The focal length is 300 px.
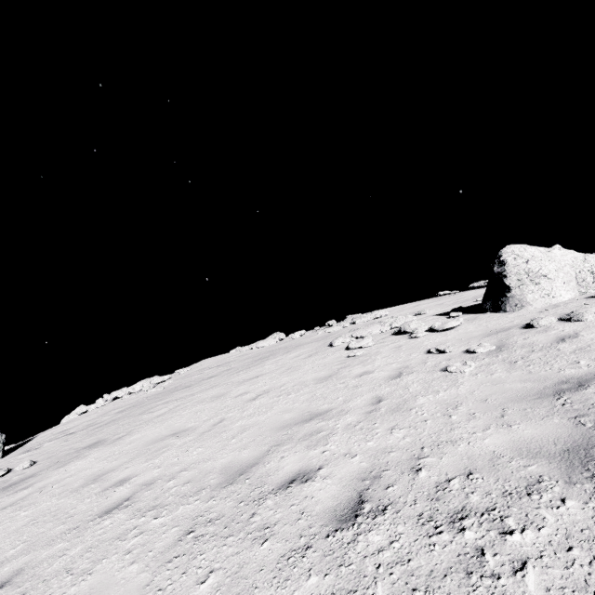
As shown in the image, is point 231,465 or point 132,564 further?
point 231,465

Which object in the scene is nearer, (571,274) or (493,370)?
(493,370)

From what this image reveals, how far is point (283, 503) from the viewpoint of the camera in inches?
138

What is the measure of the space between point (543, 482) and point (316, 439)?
3.04 metres

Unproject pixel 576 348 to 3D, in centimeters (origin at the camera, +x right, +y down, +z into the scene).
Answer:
(491, 89, 523)

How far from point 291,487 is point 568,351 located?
5216mm

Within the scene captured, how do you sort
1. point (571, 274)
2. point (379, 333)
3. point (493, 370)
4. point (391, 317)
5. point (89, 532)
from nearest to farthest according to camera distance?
point (89, 532) < point (493, 370) < point (571, 274) < point (379, 333) < point (391, 317)

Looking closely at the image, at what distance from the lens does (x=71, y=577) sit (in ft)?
11.1

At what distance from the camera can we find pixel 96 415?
16031 millimetres

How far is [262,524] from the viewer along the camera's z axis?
324 centimetres

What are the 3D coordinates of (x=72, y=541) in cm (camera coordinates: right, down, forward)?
(-317, 345, 420)

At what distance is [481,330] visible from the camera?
8.55m

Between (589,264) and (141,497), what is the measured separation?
43.0 feet

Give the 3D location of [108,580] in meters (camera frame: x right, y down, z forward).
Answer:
(-2.00, 3.00, 3.15)

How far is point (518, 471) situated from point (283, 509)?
2438mm

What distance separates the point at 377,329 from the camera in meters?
13.0

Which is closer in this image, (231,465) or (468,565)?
(468,565)

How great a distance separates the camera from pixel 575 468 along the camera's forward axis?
8.55 ft

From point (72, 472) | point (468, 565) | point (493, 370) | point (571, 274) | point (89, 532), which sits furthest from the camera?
point (571, 274)

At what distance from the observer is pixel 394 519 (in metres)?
2.70

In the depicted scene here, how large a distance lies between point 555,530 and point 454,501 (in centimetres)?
73

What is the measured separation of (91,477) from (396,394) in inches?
273

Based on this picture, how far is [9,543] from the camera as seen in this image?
15.8 ft
